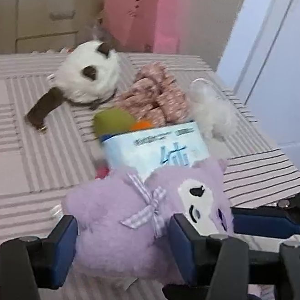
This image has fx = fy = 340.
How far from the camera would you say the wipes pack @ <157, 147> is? About 326mm
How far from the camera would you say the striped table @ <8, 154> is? About 337mm
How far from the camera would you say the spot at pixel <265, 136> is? About 487mm
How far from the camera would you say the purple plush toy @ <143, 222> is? About 158mm
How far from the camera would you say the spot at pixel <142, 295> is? About 264mm
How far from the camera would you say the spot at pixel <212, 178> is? About 202mm
